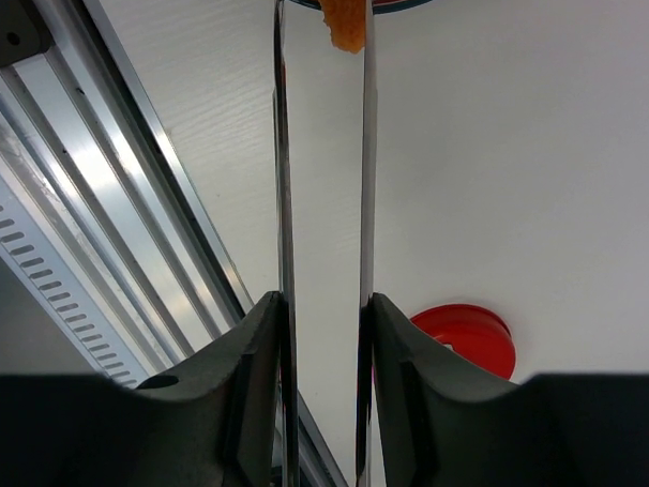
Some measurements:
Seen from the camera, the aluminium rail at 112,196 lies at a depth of 28 cm.
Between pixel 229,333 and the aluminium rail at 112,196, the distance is 22 cm.
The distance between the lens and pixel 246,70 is 24 cm.
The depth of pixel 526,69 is 24 cm.
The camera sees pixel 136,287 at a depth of 32 cm.
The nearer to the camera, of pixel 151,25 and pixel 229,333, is pixel 229,333.
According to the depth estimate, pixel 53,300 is 32 cm from the camera.
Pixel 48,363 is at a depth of 35 cm.
